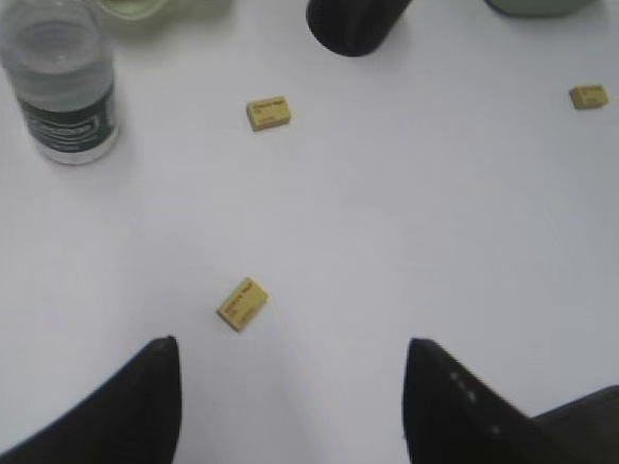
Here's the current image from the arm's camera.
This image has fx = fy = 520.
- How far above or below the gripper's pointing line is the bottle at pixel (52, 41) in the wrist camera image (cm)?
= up by 7.2
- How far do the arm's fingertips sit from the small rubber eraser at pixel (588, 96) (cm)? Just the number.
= 44.0
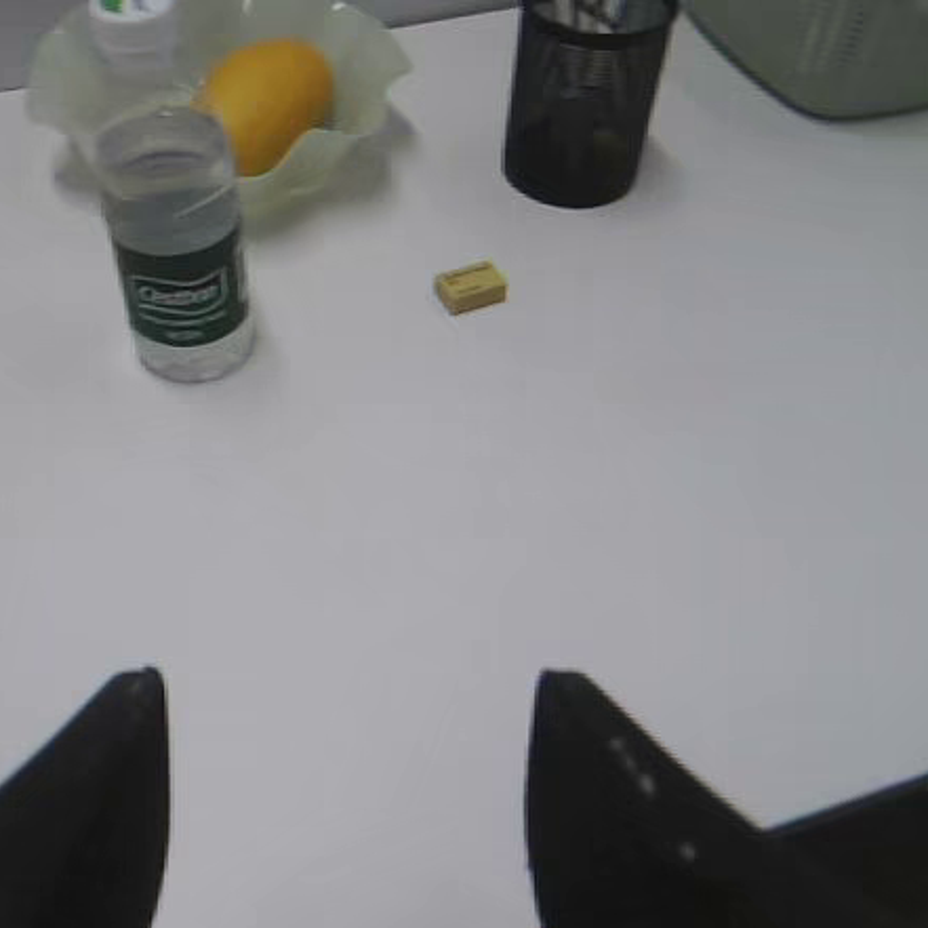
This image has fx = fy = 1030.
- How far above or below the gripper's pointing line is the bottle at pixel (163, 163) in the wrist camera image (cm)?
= up by 4.4
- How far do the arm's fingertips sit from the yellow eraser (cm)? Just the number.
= 40.9
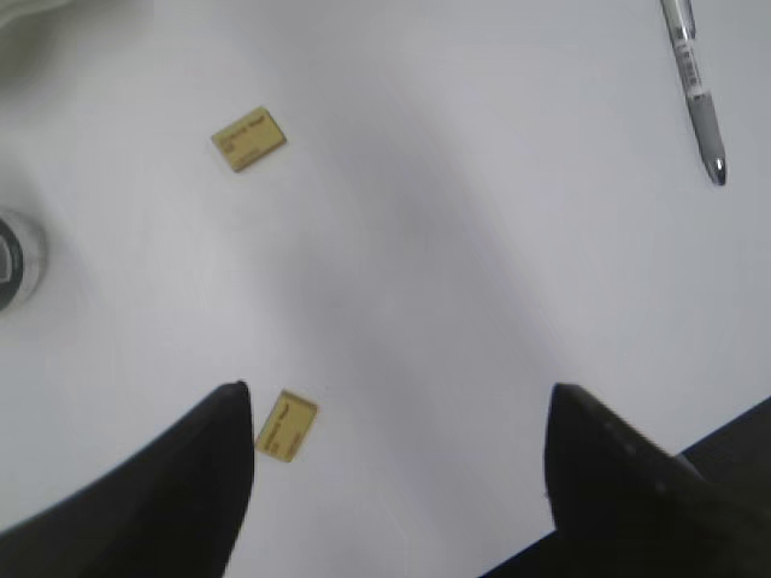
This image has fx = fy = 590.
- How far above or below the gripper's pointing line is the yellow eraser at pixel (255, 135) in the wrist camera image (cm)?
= up by 3.0
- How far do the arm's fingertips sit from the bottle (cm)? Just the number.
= 24.4
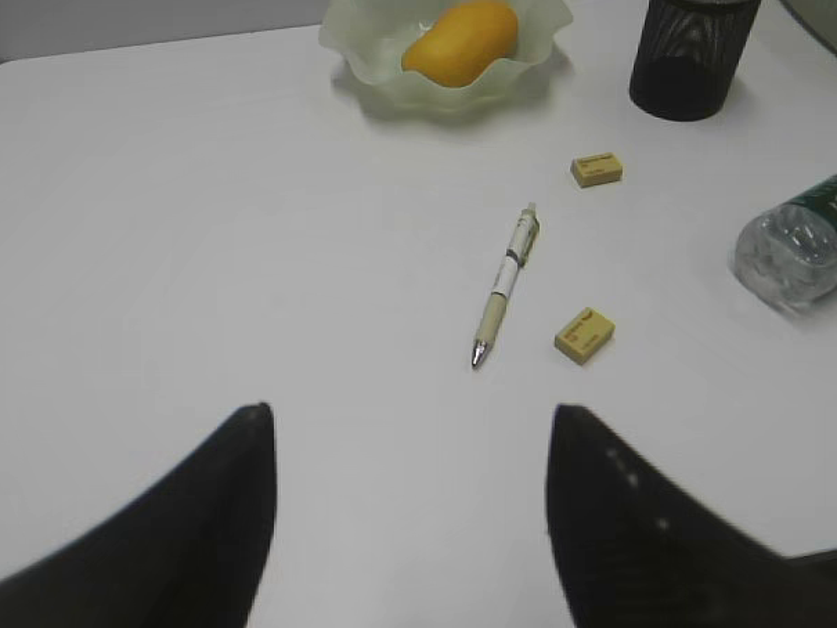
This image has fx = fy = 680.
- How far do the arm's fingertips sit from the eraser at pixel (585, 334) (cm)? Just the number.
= 29.3
